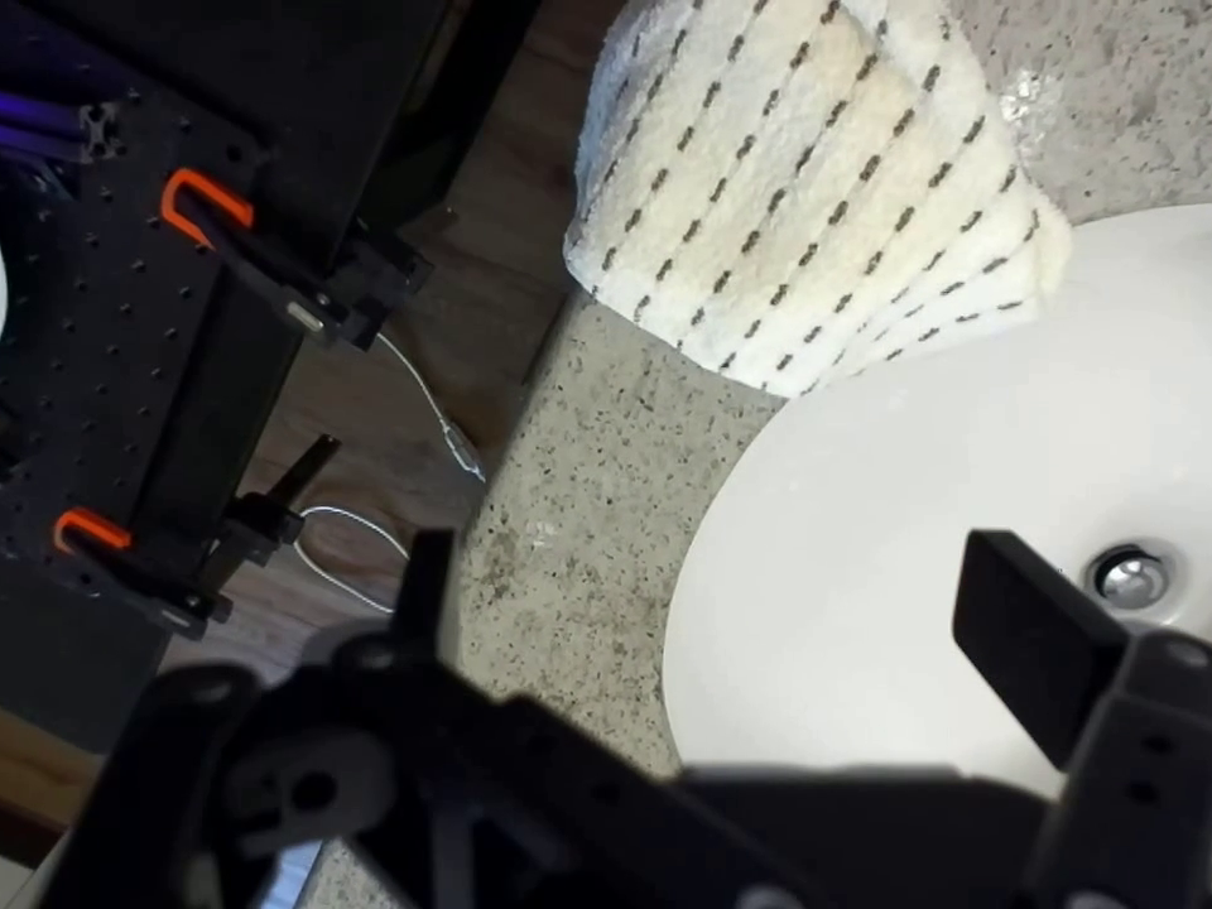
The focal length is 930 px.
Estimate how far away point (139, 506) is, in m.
0.528
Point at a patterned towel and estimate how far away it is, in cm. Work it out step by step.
Position in the image: (802, 202)
Opposite edges: (577, 200), (1051, 200)
Span in the image = 1051 - 577 = 474 px
True span: about 17.6 cm
Depth = focal length * true span / span in the image = 930 * 17.6 / 474 = 34.5 cm
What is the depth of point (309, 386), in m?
1.391
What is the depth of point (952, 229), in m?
0.329
